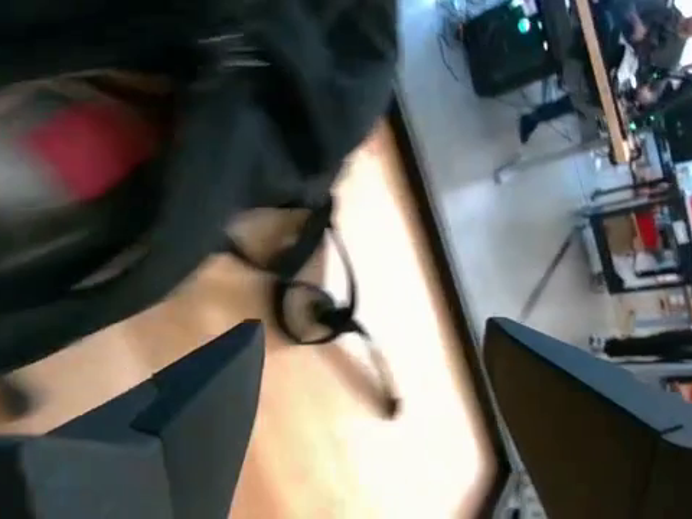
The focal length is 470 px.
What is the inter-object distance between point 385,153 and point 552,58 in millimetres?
3005

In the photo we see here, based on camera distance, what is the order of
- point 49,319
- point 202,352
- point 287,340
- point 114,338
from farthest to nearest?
point 287,340, point 114,338, point 49,319, point 202,352

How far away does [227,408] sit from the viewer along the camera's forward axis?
7.5 centimetres

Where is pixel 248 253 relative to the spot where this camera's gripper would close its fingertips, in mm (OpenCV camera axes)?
(-72, -23, 195)

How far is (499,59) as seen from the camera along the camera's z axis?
10.063 ft

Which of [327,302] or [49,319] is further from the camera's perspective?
[327,302]

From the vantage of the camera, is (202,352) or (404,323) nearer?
(202,352)

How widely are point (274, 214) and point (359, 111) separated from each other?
95mm

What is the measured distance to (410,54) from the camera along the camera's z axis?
2576 mm

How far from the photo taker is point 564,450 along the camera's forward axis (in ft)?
0.25

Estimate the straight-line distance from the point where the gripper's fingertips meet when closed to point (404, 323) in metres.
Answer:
0.33

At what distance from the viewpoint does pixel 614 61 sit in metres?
2.77

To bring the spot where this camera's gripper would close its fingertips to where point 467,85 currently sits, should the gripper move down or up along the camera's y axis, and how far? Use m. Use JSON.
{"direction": "up", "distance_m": 1.181}

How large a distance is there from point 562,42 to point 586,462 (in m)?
3.37

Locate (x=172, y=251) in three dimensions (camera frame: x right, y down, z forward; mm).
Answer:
(-69, -3, 182)

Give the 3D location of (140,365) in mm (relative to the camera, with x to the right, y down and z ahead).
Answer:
(-105, 54, 235)

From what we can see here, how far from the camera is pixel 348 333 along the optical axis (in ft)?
1.21

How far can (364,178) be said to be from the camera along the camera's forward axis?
1.399ft

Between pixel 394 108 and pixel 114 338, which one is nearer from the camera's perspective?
pixel 114 338

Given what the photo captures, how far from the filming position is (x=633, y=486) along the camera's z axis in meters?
0.06

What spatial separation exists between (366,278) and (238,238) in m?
0.14

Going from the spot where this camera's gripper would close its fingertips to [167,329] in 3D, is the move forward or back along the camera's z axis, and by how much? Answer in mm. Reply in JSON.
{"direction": "forward", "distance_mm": 141}

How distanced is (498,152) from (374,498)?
328.4cm

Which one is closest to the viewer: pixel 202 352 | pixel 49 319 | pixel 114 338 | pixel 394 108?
pixel 202 352

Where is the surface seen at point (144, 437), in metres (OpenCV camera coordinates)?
(-0.025, 0.022, 0.056)

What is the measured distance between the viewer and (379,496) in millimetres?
362

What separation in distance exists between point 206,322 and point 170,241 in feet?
0.33
